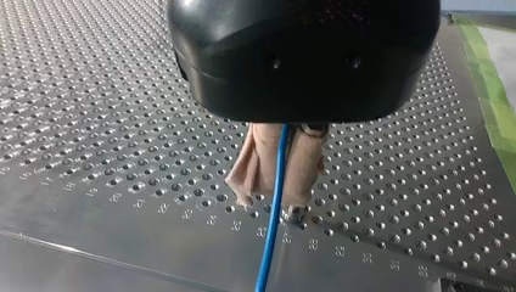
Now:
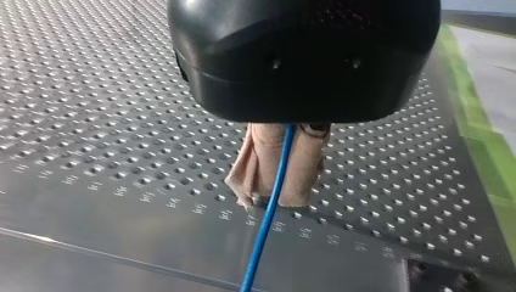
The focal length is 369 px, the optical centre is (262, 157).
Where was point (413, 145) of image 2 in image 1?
[442, 157]
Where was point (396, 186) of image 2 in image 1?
[427, 202]
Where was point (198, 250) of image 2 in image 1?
[236, 268]
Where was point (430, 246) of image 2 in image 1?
[465, 265]
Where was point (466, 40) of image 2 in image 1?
[497, 43]
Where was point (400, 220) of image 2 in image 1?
[433, 238]
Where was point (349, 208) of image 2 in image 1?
[382, 225]
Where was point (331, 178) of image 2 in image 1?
[362, 193]
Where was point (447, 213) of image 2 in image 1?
[480, 230]
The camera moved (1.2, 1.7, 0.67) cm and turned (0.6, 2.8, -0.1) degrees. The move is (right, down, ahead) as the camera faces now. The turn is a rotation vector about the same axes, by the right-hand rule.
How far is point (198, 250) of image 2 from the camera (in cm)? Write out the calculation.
In image 1: (236, 268)
Lens distortion: small
Without the rotation = (236, 268) rotated by (-0.6, -2.8, 0.1) degrees = (217, 273)
Parallax in y = 273 - 250 = 23 px
Pixels from centre = 273 - 157 = 116 px
Depth = (focal length × move down - pixels from centre × move ahead) / parallax = (369 × 1.7 - 116 × 0.67) / 23 = (627.3 - 77.72) / 23 = 549.58 / 23 = 23.9 cm
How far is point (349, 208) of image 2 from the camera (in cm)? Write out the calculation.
In image 1: (382, 225)
Lens distortion: small
Without the rotation = (382, 225) rotated by (-0.6, -2.8, 0.1) degrees = (362, 228)
Parallax in y = 228 - 208 = 20 px
Pixels from centre = 228 - 157 = 71 px
Depth = (focal length × move down - pixels from centre × move ahead) / parallax = (369 × 1.7 - 71 × 0.67) / 20 = (627.3 - 47.57) / 20 = 579.73 / 20 = 29.0 cm
